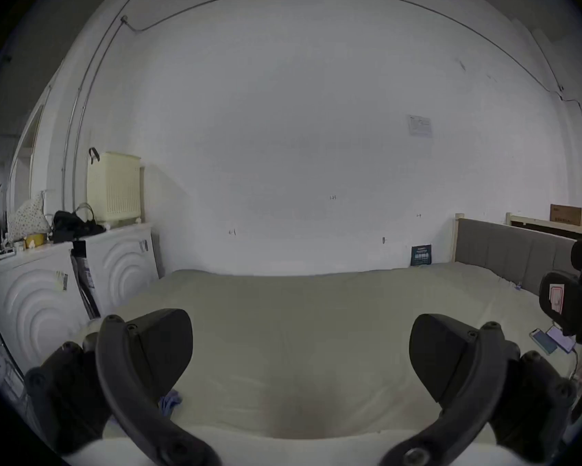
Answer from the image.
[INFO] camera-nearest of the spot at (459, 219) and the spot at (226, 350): spot at (226, 350)
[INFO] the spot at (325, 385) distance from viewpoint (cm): 38.2
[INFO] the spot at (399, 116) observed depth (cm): 101.9
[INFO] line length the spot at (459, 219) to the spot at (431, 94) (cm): 97.3
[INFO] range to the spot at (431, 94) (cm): 95.3
